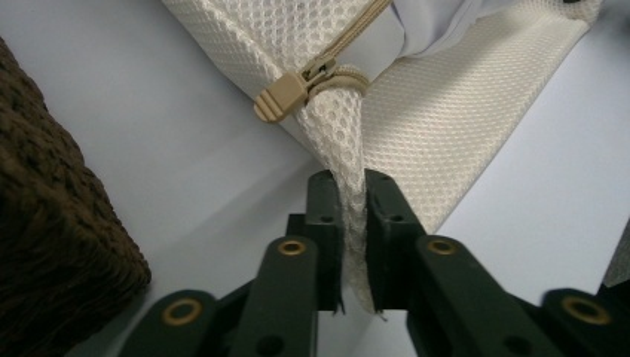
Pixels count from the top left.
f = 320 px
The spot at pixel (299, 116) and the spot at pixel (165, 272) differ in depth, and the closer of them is the spot at pixel (299, 116).
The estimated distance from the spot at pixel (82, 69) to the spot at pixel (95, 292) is 11.0 cm.
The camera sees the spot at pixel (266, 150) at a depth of 13.8 cm.
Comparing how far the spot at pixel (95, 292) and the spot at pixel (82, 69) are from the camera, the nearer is the spot at pixel (95, 292).
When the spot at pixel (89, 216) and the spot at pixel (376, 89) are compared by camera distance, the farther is the spot at pixel (376, 89).
